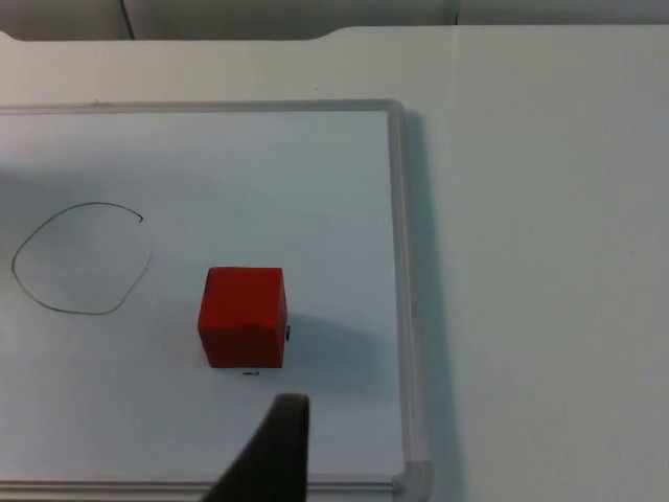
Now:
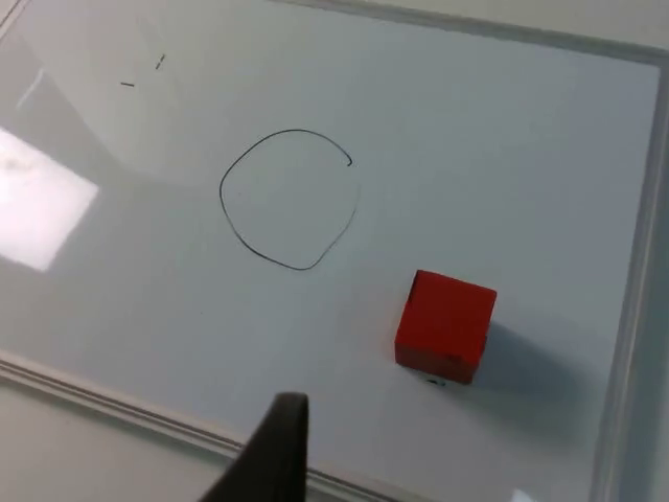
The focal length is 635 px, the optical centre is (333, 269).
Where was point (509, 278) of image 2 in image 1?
[299, 277]
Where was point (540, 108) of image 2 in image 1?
[299, 153]
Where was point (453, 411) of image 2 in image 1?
[271, 393]
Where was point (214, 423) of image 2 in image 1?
[29, 473]
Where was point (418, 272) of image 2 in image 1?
[210, 269]
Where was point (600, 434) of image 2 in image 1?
[401, 377]
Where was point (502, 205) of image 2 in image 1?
[282, 225]
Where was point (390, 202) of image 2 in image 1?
[183, 242]
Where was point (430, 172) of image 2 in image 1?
[215, 213]
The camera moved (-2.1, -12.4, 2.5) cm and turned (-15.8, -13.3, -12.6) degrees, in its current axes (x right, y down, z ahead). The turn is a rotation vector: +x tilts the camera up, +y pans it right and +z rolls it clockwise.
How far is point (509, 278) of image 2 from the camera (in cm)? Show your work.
In image 1: (299, 277)
Lens distortion: small
With the camera's turn undone = (299, 277) rotated by (15.8, 13.3, 12.6) degrees = (468, 106)
Shift in y = 106 - 278 = -172 px
Pixels from centre = 106 - 269 = -163 px
Depth = (focal length · move down - pixels from centre · move ahead) / shift = (635 · (-12.4) - (-163) · 2.5) / (-172) = (-7874 - (-407.5)) / (-172) = -7466.5 / (-172) = 43.4 cm
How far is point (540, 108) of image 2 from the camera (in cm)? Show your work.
In image 1: (299, 153)
Lens distortion: small
With the camera's turn undone = (299, 153) rotated by (15.8, 13.3, 12.6) degrees = (502, -35)
Shift in y = -35 - 108 = -143 px
Pixels from centre = -35 - 269 = -304 px
Depth = (focal length · move down - pixels from centre · move ahead) / shift = (635 · (-12.4) - (-304) · 2.5) / (-143) = (-7874 - (-760)) / (-143) = -7114 / (-143) = 49.7 cm
